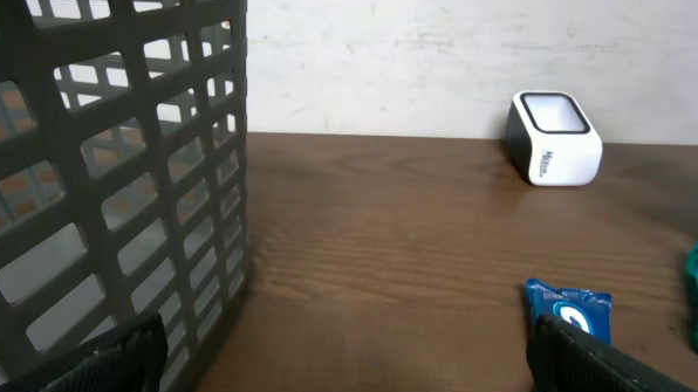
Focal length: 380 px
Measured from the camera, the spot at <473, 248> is 37.9 cm away.
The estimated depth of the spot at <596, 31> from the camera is 52.2 cm.
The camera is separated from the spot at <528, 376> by 26.3 cm.
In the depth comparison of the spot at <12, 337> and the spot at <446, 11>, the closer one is the spot at <12, 337>.
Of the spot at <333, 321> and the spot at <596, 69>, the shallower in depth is the spot at <333, 321>.
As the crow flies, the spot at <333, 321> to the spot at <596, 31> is 52.8 cm.
